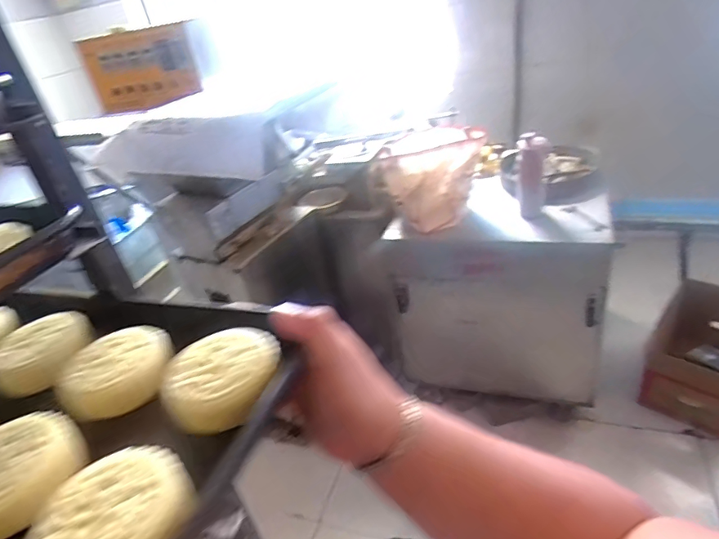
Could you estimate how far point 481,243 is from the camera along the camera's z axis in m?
1.556

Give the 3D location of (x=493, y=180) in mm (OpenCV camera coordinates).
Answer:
(499, -334, 1743)

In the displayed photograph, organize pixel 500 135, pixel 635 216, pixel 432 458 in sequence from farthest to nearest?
pixel 500 135
pixel 635 216
pixel 432 458

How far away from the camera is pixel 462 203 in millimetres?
1590

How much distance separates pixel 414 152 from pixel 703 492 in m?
1.511

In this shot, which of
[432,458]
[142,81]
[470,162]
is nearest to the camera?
[432,458]

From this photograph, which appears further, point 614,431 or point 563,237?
point 614,431

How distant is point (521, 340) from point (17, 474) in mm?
1663

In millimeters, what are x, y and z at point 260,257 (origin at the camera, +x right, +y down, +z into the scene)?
(-354, -42, 1666)

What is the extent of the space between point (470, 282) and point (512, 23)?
1.623 m

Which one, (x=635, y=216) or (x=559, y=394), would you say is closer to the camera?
(x=559, y=394)

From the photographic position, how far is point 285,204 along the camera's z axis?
1674 millimetres

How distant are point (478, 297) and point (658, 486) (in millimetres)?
918

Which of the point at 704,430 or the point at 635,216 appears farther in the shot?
the point at 635,216

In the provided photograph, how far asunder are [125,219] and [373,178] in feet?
5.474

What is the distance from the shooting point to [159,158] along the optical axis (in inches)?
50.74

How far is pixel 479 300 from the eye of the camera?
5.466ft

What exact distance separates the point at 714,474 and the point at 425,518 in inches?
71.42

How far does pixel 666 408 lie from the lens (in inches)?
67.89

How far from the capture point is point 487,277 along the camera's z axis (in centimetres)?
159.7

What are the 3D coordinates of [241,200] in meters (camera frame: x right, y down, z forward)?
(-0.373, -0.218, 1.475)

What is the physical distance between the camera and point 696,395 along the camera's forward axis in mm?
1642

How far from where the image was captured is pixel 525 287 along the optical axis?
1591 millimetres
